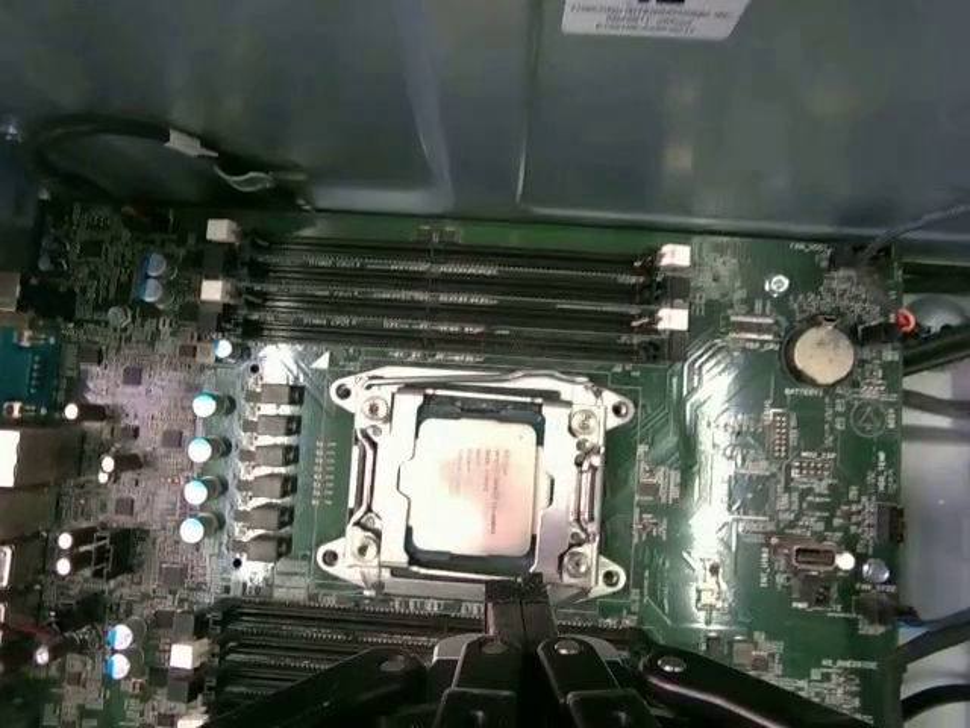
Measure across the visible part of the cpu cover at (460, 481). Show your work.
Physical size ~ 8.2 cm
Edges: (351, 477), (601, 488)
Size in pixels = sqrt((601 - 351)**2 + (488 - 477)**2) = 250 px
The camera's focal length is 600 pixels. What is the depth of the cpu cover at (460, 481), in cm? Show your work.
Depth = focal length * physical size / size in pixels = 600 * 8.2 / 250 = 19.7 cm
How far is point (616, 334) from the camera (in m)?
0.20
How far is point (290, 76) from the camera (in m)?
0.13
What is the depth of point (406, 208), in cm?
21.0
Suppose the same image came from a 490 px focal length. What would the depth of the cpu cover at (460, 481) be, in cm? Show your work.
Depth = focal length * physical size / size in pixels = 490 * 8.2 / 250 = 16.1 cm
